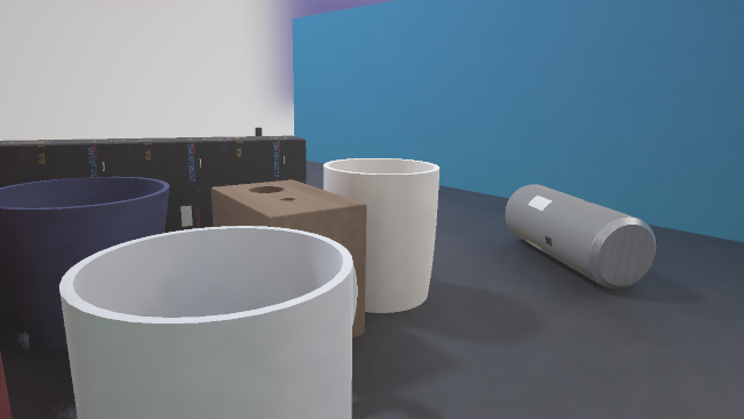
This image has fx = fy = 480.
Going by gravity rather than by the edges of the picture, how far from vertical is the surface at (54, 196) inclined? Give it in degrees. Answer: 11
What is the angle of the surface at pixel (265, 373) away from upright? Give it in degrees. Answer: 0
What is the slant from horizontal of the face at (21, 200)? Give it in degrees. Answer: 80
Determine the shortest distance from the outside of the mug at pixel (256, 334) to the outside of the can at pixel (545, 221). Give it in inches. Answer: 7.6
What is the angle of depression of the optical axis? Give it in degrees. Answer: 13
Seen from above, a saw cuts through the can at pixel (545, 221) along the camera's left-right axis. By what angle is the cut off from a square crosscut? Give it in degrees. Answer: 12
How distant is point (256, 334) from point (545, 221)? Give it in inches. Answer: 12.7
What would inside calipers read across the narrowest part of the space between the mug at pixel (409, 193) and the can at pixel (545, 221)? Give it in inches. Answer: 4.2
